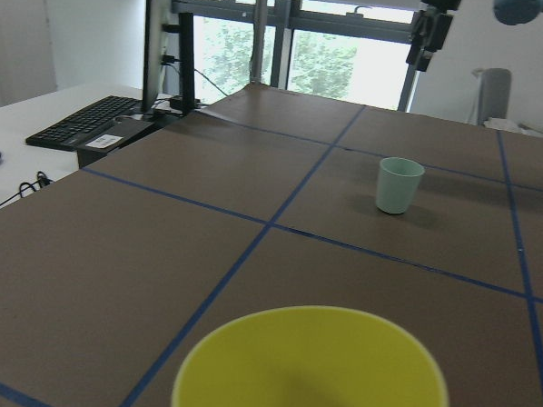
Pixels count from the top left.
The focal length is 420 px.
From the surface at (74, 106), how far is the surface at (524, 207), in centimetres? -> About 133.8 centimetres apart.
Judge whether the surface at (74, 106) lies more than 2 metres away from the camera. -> no
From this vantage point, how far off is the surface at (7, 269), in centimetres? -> It's about 55.3 centimetres away.
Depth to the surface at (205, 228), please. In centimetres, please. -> 67.8 centimetres, roughly.
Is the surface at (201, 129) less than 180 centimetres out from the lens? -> yes
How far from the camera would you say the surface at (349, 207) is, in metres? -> 0.774 metres or so.
